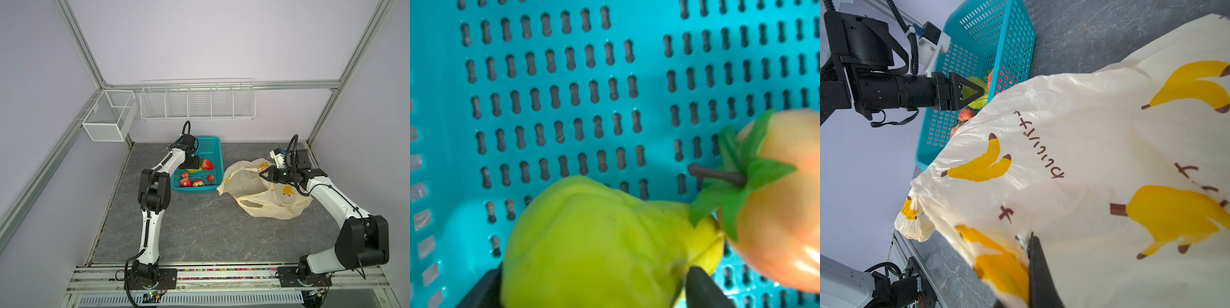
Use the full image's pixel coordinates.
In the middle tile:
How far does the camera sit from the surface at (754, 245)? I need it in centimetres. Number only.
9.9
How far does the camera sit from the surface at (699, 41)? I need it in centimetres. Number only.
12.6
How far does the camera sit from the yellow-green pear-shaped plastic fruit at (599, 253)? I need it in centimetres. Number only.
7.6
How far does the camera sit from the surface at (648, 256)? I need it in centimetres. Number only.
8.2
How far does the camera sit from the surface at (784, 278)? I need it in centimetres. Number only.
9.8
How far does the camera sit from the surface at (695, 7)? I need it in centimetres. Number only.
12.4
